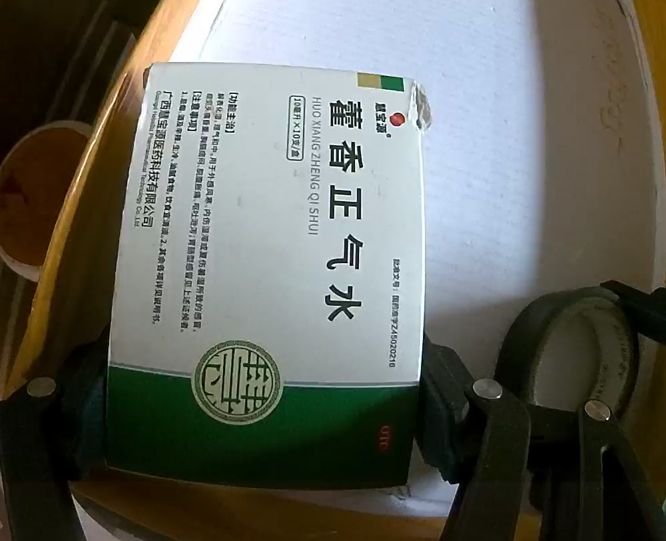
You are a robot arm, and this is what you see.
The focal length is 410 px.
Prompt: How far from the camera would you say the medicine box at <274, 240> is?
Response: 8.8cm

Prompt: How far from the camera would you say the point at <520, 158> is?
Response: 15.0cm

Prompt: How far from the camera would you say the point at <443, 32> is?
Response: 14.7cm

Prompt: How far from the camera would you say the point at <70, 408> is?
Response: 6.9cm

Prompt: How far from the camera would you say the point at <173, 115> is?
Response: 8.6cm

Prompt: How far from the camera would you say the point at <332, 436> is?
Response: 8.7cm

